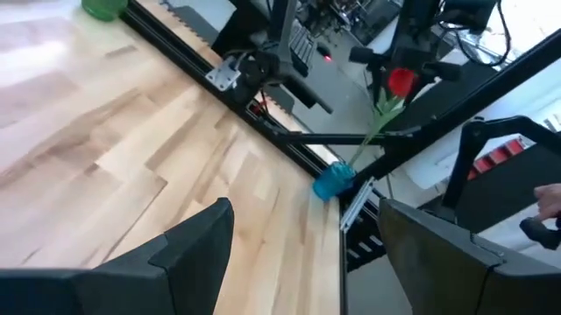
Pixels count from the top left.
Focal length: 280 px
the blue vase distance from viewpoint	0.672 m
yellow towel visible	no
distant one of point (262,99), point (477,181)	point (477,181)
